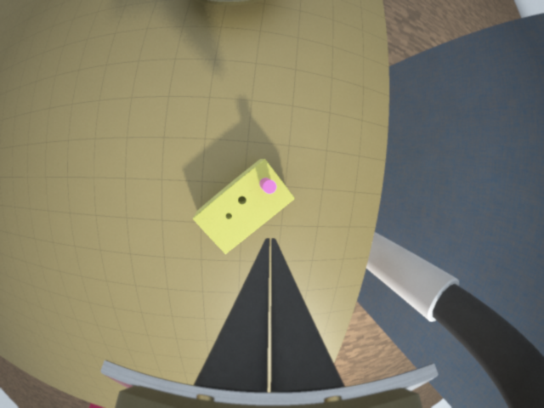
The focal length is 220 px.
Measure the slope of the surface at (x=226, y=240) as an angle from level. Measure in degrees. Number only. 0
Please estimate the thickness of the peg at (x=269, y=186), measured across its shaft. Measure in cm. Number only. 1
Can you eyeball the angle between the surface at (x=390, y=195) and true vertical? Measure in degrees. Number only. 0
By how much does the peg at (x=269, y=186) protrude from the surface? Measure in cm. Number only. 2
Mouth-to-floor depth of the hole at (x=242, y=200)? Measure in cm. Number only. 1
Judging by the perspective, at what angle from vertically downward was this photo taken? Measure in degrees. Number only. 16
